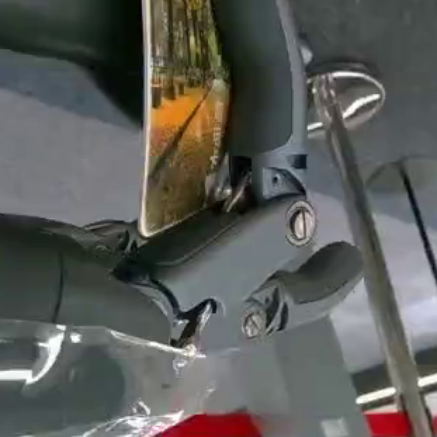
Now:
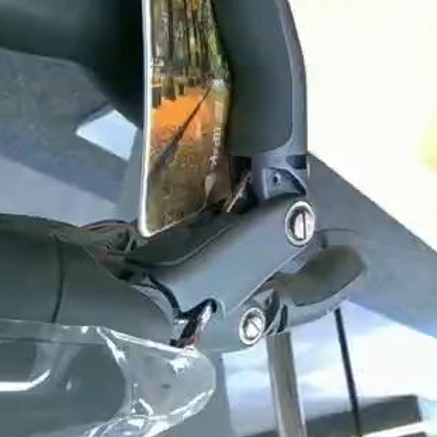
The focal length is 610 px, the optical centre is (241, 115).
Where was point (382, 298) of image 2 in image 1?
out of view
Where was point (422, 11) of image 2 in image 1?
out of view
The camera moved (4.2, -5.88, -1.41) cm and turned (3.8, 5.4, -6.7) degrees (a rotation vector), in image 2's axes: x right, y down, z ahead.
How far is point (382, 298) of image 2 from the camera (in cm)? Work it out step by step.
In image 1: out of view, so can't triangulate
Depth by eye ≈ 290.5 cm
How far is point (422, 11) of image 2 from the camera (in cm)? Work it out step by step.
In image 1: out of view, so can't triangulate
Depth by eye ≈ 25.8 cm
